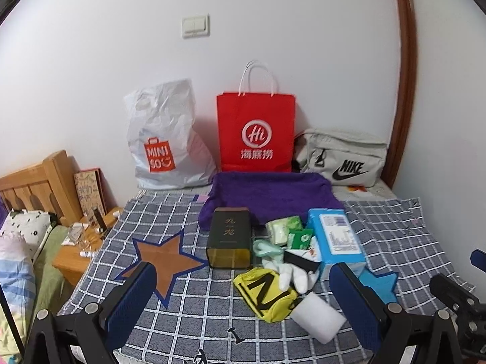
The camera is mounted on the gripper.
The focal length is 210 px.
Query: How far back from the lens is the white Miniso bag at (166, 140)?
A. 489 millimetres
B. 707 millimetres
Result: A. 489 millimetres
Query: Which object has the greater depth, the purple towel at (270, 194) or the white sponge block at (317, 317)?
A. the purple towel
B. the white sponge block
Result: A. the purple towel
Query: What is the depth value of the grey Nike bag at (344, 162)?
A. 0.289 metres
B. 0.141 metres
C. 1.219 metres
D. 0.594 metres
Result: D. 0.594 metres
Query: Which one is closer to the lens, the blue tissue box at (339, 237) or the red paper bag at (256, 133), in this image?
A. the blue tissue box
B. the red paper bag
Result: A. the blue tissue box
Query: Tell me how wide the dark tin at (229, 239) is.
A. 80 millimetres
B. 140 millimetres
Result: A. 80 millimetres
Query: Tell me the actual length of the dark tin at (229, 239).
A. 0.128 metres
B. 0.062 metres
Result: A. 0.128 metres
